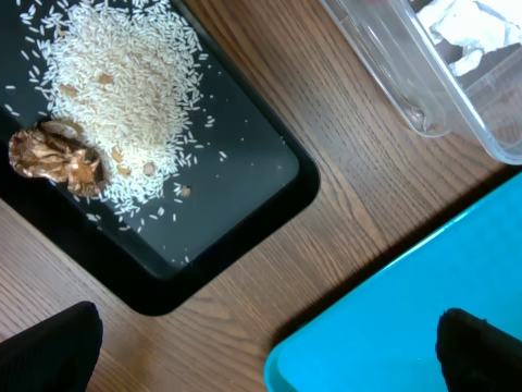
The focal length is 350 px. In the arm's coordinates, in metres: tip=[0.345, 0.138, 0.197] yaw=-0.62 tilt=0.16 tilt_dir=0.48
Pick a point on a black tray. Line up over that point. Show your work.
Black tray: at (237, 186)
Spot straight below the gripper: (253, 161)
Gap right in the picture ≈ -0.013 m
Gap up in the picture ≈ -0.022 m
Picture right, in the arm's axes = (cos(yaw), sin(yaw)) = (cos(-0.62), sin(-0.62)) = (0.814, -0.581)
Picture up, in the arm's axes = (-sin(yaw), cos(yaw)) = (0.581, 0.814)
Move = gap right × picture right + gap up × picture up = -0.013 × (0.814, -0.581) + (-0.022) × (0.581, 0.814) = (-0.023, -0.010) m
New position = tip + move = (0.345, 0.138) + (-0.023, -0.010) = (0.322, 0.128) m
Distance to move = √((-0.023)² + (-0.010)²) = 0.025 m
Lined up already (within 0.02 m)? 0.025 ≥ 0.02, so no
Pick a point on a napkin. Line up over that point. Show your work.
Napkin: at (497, 22)
Spot straight below the gripper: (253, 161)
Gap right in the picture ≈ 0.161 m
Gap up in the picture ≈ 0.101 m
Picture right, in the arm's axes = (cos(yaw), sin(yaw)) = (cos(-0.62), sin(-0.62)) = (0.814, -0.581)
Picture up, in the arm's axes = (-sin(yaw), cos(yaw)) = (0.581, 0.814)
Move = gap right × picture right + gap up × picture up = 0.161 × (0.814, -0.581) + 0.101 × (0.581, 0.814) = (0.190, -0.011) m
New position = tip + move = (0.345, 0.138) + (0.190, -0.011) = (0.535, 0.127) m
Distance to move = √(0.190² + (-0.011)²) = 0.190 m
Lined up already (within 0.02 m)? 0.190 ≥ 0.02, so no
